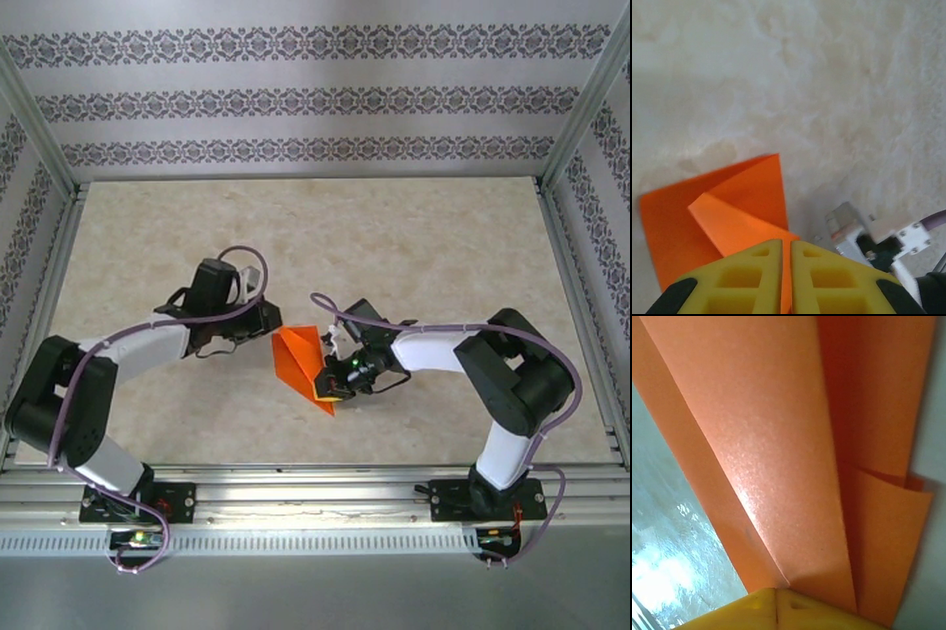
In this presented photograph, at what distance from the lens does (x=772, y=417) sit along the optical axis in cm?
6.6

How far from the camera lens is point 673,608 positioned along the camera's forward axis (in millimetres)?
171

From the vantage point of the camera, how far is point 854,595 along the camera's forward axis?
0.233ft

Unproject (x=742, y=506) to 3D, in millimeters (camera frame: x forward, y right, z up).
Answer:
(87, -13, -9)

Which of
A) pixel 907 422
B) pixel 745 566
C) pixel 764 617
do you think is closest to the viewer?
pixel 907 422

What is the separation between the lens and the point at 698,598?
0.14 m

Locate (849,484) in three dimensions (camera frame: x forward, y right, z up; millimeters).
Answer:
(61, 12, -2)

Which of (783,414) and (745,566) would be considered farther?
(745,566)

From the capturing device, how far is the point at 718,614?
0.07 m

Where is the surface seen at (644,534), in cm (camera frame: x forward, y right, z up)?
(16.0, -7.6, -3.3)

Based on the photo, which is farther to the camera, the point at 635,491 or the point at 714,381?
the point at 635,491

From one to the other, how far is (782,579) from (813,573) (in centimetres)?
1.3

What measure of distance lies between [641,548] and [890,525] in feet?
0.51

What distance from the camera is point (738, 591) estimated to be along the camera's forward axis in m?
0.11

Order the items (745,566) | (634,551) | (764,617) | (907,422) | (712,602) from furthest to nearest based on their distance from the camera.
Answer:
(634,551)
(712,602)
(745,566)
(764,617)
(907,422)

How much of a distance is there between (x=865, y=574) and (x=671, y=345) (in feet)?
0.23

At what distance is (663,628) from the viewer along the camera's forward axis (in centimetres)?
20.4

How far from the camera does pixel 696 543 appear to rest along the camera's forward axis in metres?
0.12

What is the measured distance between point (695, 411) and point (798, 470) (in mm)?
34

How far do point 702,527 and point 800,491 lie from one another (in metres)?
0.06

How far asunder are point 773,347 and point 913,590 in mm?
54

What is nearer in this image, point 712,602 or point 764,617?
point 764,617

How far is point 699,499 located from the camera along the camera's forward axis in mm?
104
